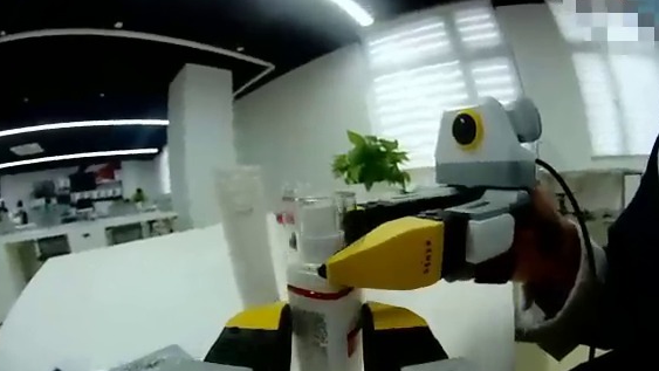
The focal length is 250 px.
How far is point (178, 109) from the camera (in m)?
2.526
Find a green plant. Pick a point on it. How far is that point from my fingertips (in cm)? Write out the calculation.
Where the fingertips would meet: pixel (317, 286), depth ≈ 12.4 cm
Green plant: pixel (373, 160), depth ≈ 103.0 cm
Forward = object depth − fingertip depth = 103.0 − 12.4 = 90.6 cm
Right of the fingertips ≈ 22.2 cm
Down from the fingertips ≈ -17.7 cm
Total distance = √(forward² + right² + down²) = √(90.6² + 22.2² + (-17.7)²) = 94.9 cm
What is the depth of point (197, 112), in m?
2.544
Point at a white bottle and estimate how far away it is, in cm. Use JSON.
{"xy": [327, 332], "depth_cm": 9.8}
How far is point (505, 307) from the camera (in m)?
0.201
